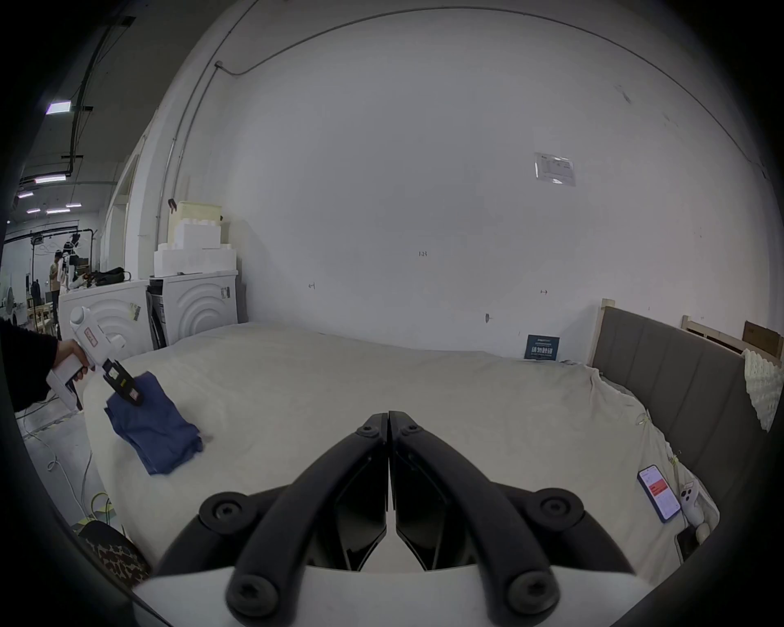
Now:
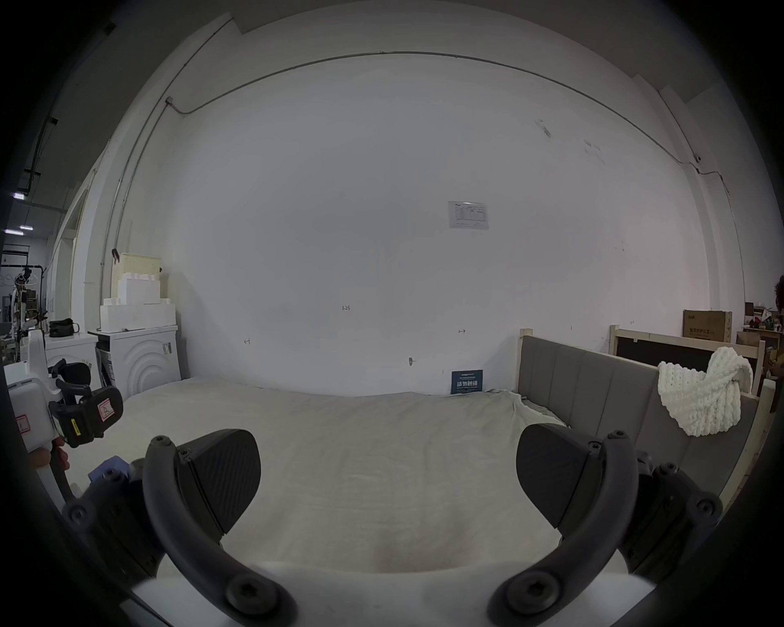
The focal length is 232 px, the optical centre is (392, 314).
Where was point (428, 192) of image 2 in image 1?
[512, 141]
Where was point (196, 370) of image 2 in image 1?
[255, 314]
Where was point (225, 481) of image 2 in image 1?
on the gripper
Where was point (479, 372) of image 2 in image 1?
[555, 340]
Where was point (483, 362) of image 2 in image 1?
[560, 329]
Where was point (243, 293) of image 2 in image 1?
[311, 236]
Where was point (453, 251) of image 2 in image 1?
[539, 204]
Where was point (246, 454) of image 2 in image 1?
on the gripper
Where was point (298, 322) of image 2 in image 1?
[369, 267]
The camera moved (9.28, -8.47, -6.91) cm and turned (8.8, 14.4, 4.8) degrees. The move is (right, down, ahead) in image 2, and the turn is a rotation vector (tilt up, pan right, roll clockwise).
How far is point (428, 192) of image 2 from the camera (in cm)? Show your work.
Same point in image 1: (512, 141)
Lens distortion: too large to triangulate
Estimated depth ~ 116.5 cm
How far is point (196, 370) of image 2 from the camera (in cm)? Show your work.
Same point in image 1: (255, 314)
Lens distortion: too large to triangulate
Estimated depth ~ 124.8 cm
